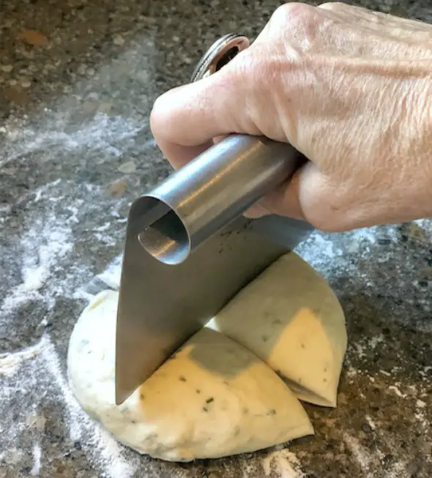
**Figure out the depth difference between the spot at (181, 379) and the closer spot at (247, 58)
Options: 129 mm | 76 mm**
76 mm

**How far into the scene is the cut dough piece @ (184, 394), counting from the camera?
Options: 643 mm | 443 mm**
443 mm

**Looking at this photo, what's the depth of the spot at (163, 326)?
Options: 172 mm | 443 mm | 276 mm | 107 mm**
443 mm

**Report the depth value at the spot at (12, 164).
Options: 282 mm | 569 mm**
569 mm

